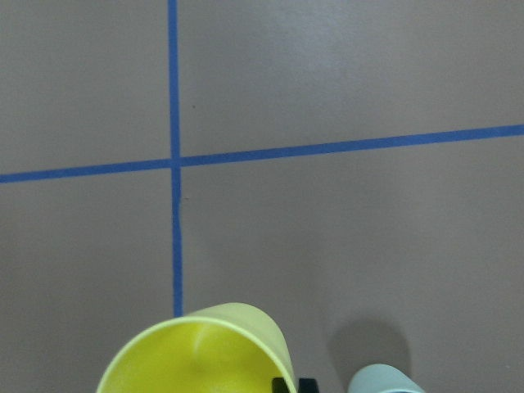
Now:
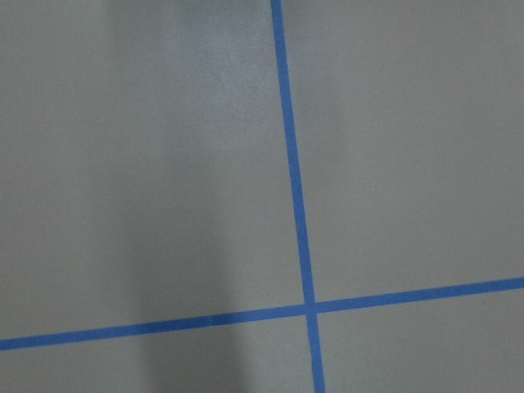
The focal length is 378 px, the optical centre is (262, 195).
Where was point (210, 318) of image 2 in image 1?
[492, 130]
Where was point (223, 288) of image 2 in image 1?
[504, 102]
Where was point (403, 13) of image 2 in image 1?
out of view
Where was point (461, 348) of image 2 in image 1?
out of view
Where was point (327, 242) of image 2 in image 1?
out of view
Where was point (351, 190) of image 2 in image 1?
out of view
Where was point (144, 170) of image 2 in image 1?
out of view
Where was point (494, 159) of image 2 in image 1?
out of view
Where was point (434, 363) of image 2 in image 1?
out of view
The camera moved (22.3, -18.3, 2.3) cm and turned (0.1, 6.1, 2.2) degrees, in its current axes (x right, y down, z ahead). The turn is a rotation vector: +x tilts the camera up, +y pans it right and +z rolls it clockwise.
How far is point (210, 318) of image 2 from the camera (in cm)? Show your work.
Same point in image 1: (492, 130)
Lens distortion: small
Corrected for the turn = (492, 130) rotated by (-0.1, -6.1, -2.2) degrees = (438, 127)
Disparity in x = 438 - 210 = 228 px
Pixels from centre = 438 - 262 = 176 px
Depth = (focal length * move right - pixels from centre * move ahead) / disparity = (378 * 22.3 - 176 * 2.3) / 228 = (8429.4 - 404.8) / 228 = 8024.6 / 228 = 35.2 cm
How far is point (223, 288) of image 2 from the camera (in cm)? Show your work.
Same point in image 1: (504, 102)
Lens distortion: small
Corrected for the turn = (504, 102) rotated by (-0.1, -6.1, -2.2) degrees = (447, 100)
Disparity in x = 447 - 223 = 224 px
Pixels from centre = 447 - 262 = 185 px
Depth = (focal length * move right - pixels from centre * move ahead) / disparity = (378 * 22.3 - 185 * 2.3) / 224 = (8429.4 - 425.5) / 224 = 8003.9 / 224 = 35.7 cm
